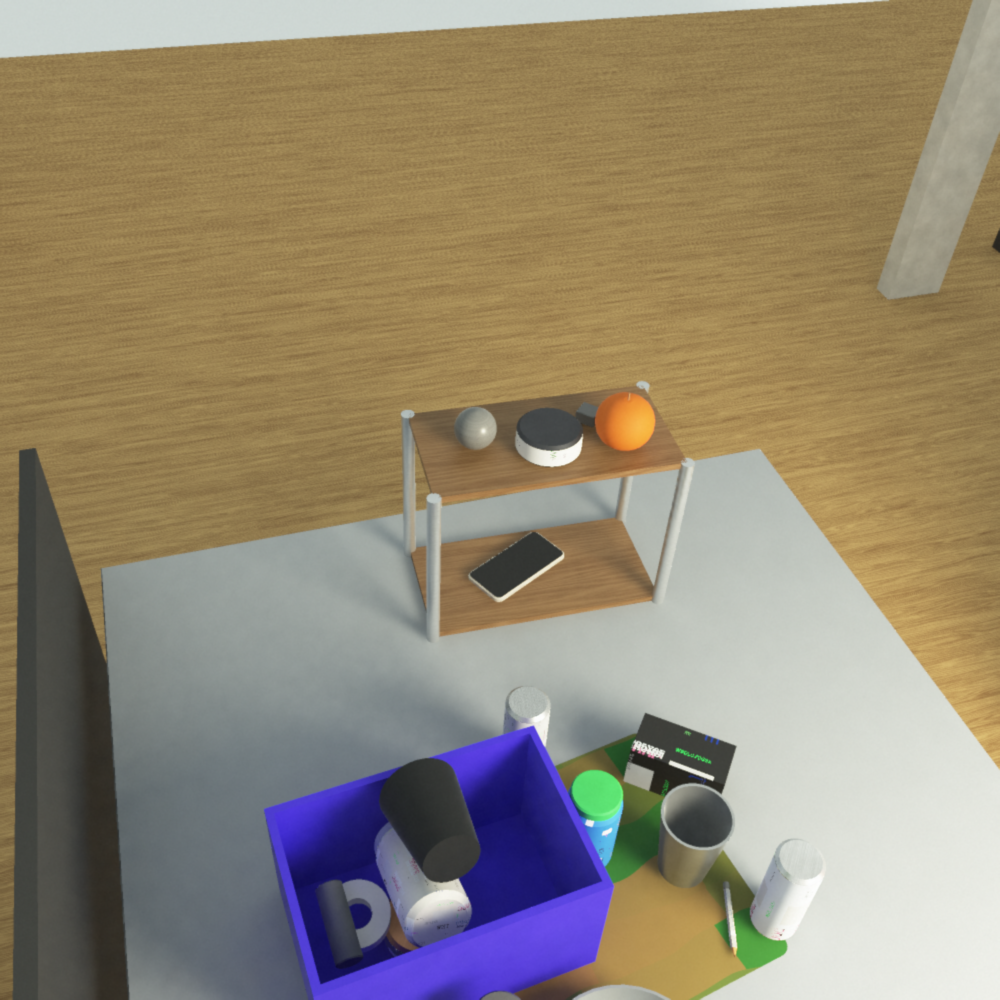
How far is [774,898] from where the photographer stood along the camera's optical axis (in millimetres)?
1133

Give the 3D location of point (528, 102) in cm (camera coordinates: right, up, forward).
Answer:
(12.0, 166.7, 446.6)

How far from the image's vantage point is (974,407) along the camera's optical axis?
10.023 feet

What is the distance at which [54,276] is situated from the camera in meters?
3.326

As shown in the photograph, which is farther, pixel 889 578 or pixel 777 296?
pixel 777 296

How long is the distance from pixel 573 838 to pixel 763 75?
14.702 ft

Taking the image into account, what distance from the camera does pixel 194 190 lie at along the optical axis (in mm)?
3773

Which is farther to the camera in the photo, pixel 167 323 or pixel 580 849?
pixel 167 323

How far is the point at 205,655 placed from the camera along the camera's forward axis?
1.438 m

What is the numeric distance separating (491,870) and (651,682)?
1.156 ft

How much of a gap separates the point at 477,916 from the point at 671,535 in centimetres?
55.5

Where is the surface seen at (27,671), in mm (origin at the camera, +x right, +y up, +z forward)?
(-501, -182, 1128)

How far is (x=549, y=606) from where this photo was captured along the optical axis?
151.8 cm

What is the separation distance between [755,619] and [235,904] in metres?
0.797

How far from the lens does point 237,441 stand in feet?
9.164

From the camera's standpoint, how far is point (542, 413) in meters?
1.372

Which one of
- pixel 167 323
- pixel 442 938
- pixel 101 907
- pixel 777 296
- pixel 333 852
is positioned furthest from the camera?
pixel 777 296
